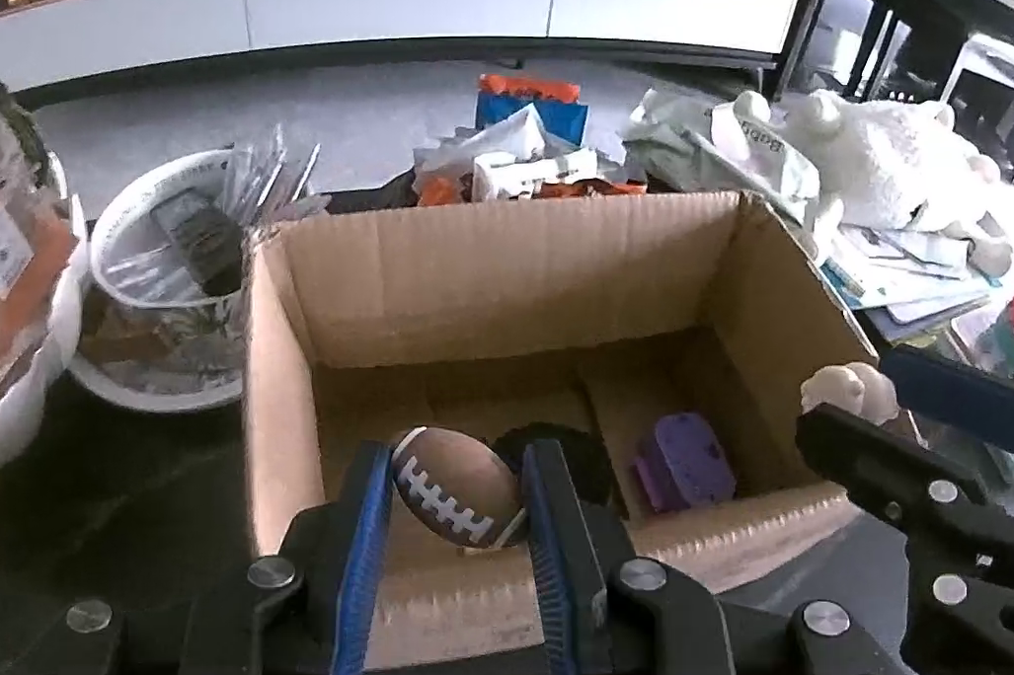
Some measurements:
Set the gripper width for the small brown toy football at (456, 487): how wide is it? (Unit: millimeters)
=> 19 millimeters
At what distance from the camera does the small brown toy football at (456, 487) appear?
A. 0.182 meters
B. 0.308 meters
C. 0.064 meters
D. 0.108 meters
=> D.
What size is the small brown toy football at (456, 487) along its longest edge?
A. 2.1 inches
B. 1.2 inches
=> B.
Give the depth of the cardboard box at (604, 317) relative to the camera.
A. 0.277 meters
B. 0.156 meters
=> A.
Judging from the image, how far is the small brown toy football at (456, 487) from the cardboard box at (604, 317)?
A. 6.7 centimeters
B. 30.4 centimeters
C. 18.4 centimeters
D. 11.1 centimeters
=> C.
